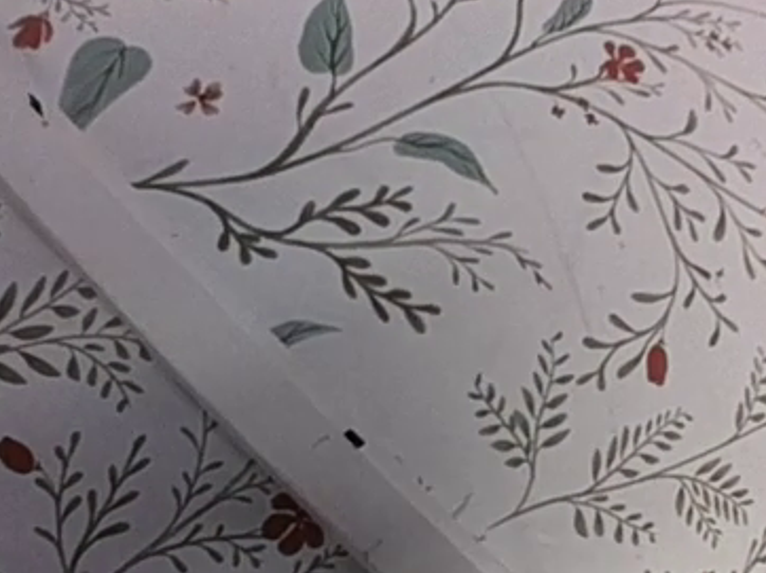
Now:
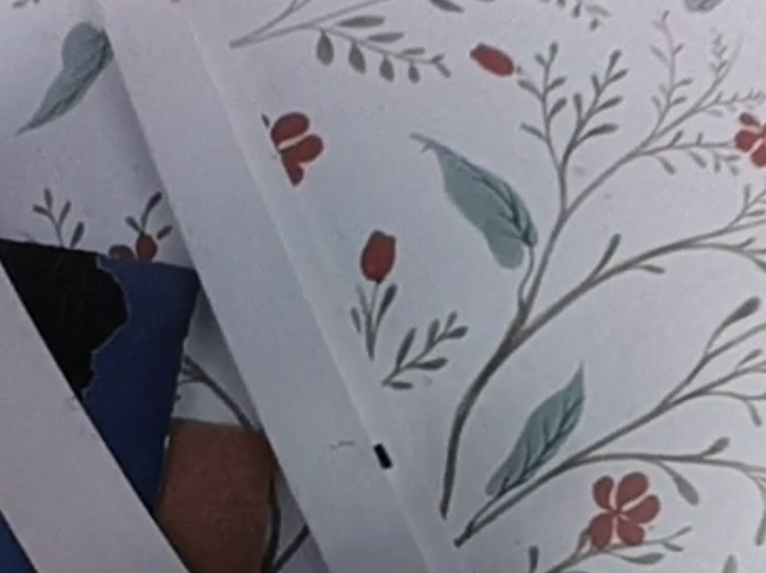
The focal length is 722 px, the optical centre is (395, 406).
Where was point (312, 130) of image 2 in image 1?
out of view
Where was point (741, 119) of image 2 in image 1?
[274, 502]
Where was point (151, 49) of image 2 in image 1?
out of view
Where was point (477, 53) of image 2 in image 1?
[0, 449]
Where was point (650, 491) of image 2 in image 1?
out of view
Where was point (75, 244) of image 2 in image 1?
out of view
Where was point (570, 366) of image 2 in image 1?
out of view
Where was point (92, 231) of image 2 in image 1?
out of view
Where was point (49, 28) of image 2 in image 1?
out of view
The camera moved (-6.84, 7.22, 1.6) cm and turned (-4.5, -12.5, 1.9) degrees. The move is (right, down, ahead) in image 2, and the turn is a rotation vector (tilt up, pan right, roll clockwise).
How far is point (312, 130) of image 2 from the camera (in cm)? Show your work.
Same point in image 1: out of view, so can't triangulate
Estimated depth ≈ 13.3 cm
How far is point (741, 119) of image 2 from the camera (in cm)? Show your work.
Same point in image 1: (274, 502)
Lens distortion: too large to triangulate
Estimated depth ≈ 13.9 cm
